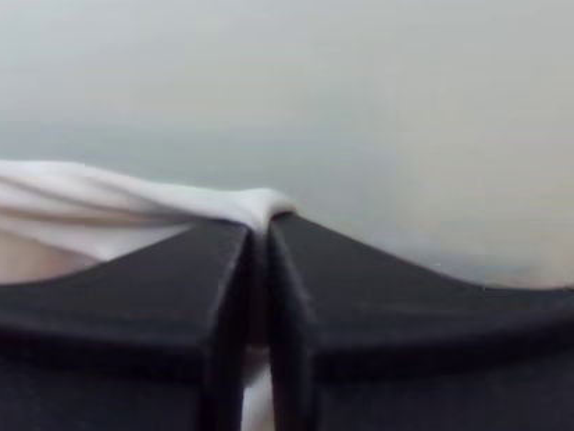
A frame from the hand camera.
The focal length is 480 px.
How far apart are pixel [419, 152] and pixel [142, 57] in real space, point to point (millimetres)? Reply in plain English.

Somewhere around 268 millimetres.

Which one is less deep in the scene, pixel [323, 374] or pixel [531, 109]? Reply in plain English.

Pixel [323, 374], I think.

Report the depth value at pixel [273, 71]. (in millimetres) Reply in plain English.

395 millimetres, roughly.

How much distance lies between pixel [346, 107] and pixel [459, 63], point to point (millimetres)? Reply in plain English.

I'd say 107 millimetres.

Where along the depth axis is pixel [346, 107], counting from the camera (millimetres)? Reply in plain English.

409 millimetres, roughly.

